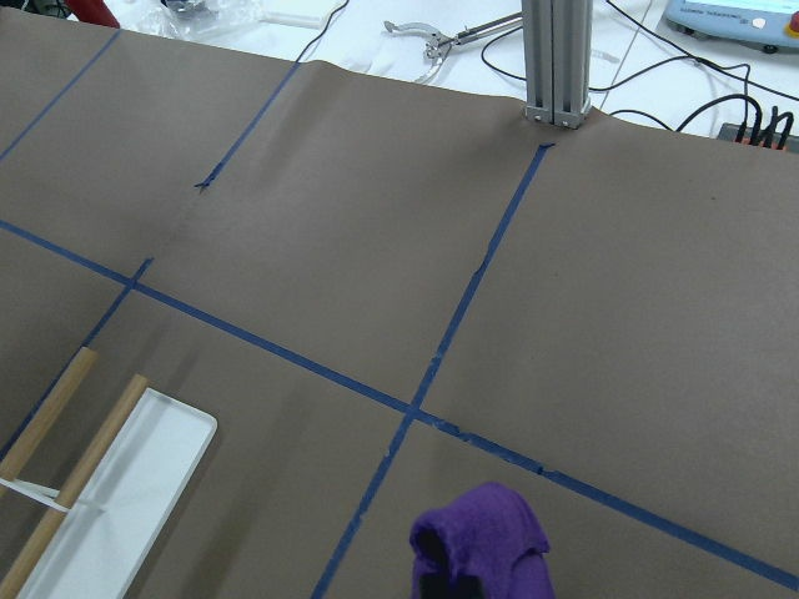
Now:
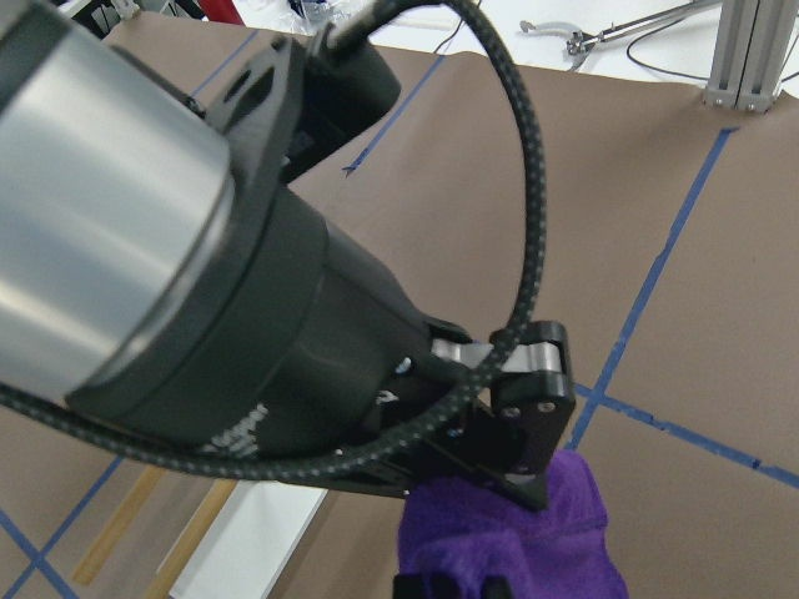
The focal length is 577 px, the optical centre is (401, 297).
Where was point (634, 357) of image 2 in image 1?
[447, 372]
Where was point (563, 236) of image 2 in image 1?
[394, 254]
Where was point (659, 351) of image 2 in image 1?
[469, 365]
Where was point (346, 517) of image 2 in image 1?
[184, 538]
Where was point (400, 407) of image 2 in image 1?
moved
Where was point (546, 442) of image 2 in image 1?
moved
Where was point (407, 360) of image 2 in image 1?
moved
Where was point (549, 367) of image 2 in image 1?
moved
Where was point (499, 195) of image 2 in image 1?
[340, 212]
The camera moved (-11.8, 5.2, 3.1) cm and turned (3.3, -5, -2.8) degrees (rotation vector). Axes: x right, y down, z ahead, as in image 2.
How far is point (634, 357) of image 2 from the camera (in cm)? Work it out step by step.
Same point in image 1: (447, 372)
Lens distortion: small
With the camera's turn undone = (447, 372) rotated by (-3.3, 5, 2.8) degrees = (494, 411)
Shift in x = 494 - 634 = -140 px
Pixels from centre = 494 - 401 = 93 px
Depth = (focal length * move right - pixels from centre * move ahead) / shift = (577 * (-11.8) - 93 * 3.1) / (-140) = (-6808.6 - 288.3) / (-140) = -7096.9 / (-140) = 50.7 cm
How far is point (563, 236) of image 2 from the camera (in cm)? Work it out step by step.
Same point in image 1: (394, 254)
Lens distortion: small
With the camera's turn undone = (394, 254) rotated by (-3.3, 5, 2.8) degrees = (446, 288)
Shift in x = 446 - 563 = -117 px
Pixels from centre = 446 - 401 = 45 px
Depth = (focal length * move right - pixels from centre * move ahead) / shift = (577 * (-11.8) - 45 * 3.1) / (-117) = (-6808.6 - 139.5) / (-117) = -6948.1 / (-117) = 59.4 cm
